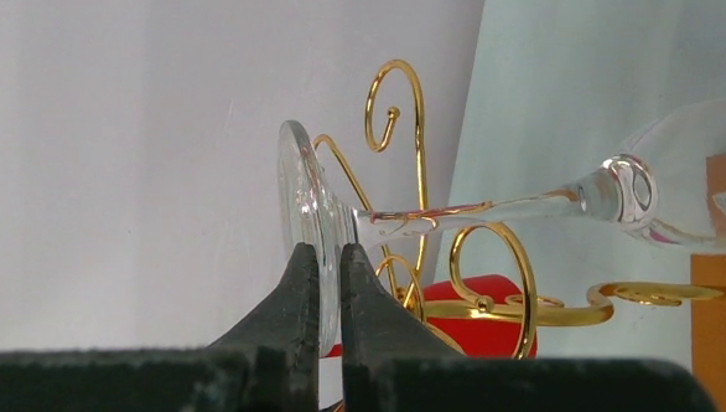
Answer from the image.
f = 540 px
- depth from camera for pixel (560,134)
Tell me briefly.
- The picture puts pixel (560,134) at a depth of 24.1 inches.
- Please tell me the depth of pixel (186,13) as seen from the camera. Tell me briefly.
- Pixel (186,13) has a depth from the camera of 25.2 inches.
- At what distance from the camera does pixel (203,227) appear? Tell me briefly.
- Pixel (203,227) has a depth from the camera of 28.5 inches.
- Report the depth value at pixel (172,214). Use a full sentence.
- From where the picture was taken, pixel (172,214) is about 27.7 inches away.
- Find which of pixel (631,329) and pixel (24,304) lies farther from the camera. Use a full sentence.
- In terms of distance to the camera, between pixel (631,329) and pixel (24,304) the larger belongs to pixel (24,304).
